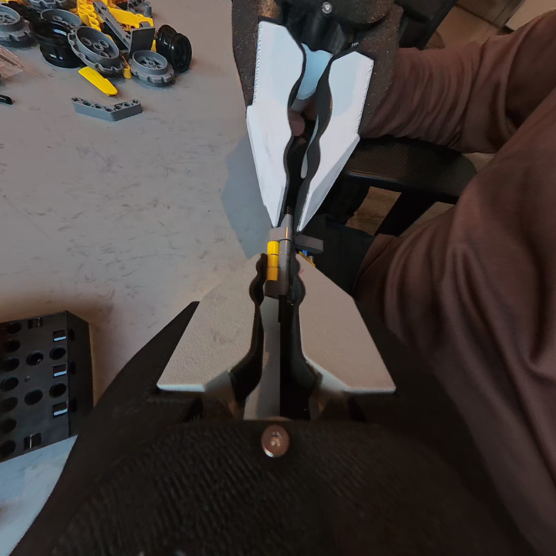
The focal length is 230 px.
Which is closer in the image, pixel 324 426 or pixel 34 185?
pixel 324 426

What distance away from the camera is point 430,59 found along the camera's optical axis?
10.35 inches

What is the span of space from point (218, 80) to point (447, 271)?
31.4cm

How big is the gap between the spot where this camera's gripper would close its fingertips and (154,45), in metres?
0.27

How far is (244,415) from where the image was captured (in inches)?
5.48

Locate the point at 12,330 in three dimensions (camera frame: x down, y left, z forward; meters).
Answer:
(0.024, 0.124, 0.109)

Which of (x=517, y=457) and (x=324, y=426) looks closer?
(x=324, y=426)

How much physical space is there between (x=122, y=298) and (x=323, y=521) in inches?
6.03

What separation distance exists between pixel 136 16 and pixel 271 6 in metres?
0.24

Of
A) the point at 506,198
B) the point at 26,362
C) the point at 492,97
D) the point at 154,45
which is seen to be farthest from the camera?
the point at 492,97

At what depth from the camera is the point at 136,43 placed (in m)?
0.22

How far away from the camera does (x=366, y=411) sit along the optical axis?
59mm

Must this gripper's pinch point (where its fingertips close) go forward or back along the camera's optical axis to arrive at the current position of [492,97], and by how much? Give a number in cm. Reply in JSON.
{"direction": "forward", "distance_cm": 11.3}

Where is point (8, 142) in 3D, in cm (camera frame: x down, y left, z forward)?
(-9.8, 19.4, 16.8)

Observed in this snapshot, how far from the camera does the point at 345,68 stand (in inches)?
5.02

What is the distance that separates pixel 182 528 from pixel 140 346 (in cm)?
12.0

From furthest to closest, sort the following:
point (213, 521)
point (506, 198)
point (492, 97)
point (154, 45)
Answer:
point (492, 97), point (154, 45), point (506, 198), point (213, 521)

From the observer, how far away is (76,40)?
196mm

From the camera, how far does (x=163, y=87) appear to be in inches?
9.32

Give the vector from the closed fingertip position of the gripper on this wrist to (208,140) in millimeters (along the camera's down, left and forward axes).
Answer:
(-117, 67, 72)

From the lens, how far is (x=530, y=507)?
149mm

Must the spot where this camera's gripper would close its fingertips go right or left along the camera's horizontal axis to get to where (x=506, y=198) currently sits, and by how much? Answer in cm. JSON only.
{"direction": "right", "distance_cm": 18.8}

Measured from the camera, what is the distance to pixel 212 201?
0.20m

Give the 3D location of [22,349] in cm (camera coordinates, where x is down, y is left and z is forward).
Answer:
(3.2, 11.5, 10.4)

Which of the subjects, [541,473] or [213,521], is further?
[541,473]

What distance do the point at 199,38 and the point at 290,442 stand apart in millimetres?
426

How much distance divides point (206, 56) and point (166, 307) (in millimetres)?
314
